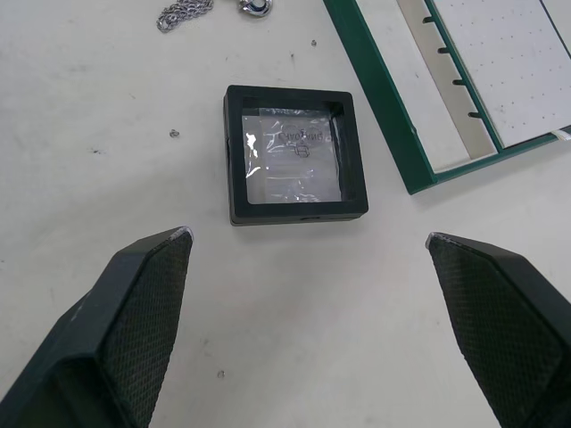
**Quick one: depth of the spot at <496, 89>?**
~20.8 centimetres

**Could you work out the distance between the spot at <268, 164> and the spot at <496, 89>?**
~14.8 centimetres

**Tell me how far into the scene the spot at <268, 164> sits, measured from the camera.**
~17.6 centimetres

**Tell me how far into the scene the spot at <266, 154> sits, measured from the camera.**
~17.7 centimetres

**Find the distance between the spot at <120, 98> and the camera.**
~16.8 centimetres

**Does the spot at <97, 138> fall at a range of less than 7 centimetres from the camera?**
nope

